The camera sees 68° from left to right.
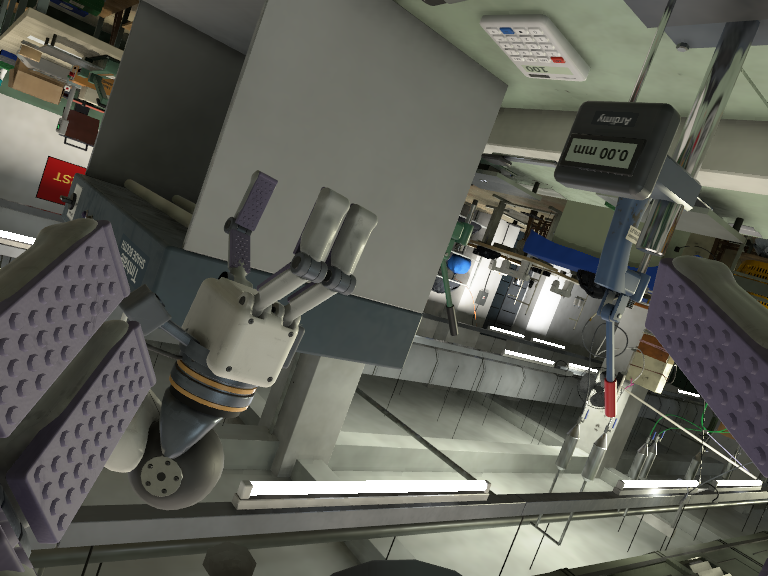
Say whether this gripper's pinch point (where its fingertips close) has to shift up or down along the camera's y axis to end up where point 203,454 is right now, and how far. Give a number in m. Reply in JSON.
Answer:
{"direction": "down", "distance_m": 0.119}

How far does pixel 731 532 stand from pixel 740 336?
36.502ft

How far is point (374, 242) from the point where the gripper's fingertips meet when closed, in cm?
76.8

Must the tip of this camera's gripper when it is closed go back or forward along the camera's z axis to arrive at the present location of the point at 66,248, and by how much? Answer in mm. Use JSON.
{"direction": "back", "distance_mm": 23}

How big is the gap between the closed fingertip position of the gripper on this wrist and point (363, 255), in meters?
0.76

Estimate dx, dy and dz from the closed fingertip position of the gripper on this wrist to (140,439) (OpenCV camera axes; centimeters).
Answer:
(-17.5, 10.5, 26.8)

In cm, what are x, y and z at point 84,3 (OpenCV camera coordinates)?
(-189.0, -179.6, 356.7)

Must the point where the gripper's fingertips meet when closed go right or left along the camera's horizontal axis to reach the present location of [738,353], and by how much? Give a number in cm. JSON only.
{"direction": "right", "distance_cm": 6.1}

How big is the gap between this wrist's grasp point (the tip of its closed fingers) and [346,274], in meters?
0.25

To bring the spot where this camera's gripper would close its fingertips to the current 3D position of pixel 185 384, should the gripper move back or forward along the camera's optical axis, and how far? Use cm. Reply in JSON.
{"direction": "forward", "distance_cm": 26.8}

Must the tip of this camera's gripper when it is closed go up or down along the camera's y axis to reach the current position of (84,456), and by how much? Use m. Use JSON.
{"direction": "down", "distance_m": 0.031}

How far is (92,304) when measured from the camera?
0.12 meters

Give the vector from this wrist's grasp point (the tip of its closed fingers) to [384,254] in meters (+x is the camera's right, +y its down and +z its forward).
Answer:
(-0.001, -0.057, 0.782)

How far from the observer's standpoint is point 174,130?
4.480ft

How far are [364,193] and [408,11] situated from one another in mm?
267

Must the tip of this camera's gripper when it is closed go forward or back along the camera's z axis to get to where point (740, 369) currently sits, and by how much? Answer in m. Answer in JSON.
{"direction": "back", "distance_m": 0.033}

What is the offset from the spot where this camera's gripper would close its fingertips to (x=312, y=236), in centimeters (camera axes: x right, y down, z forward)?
(-4.7, -3.5, 22.6)

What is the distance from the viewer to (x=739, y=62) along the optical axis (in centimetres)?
52.8

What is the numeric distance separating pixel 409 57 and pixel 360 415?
295.37 inches

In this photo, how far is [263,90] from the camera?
2.377 feet
